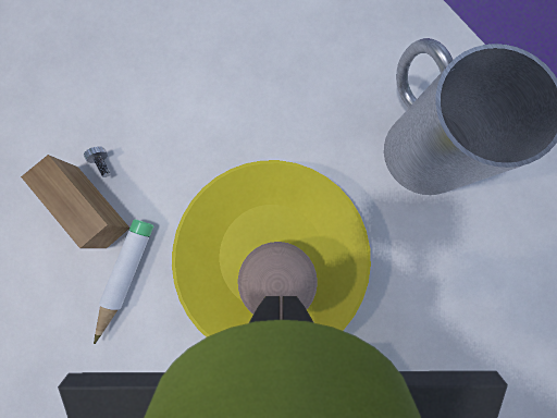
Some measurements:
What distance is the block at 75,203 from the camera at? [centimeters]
Roughly 25.4 cm.

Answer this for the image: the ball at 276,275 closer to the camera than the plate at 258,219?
Yep.

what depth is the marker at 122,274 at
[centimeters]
Roughly 26.8 cm.

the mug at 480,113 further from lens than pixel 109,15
Nope.

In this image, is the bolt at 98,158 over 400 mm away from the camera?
Nope.

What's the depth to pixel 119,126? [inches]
Roughly 11.9 in.

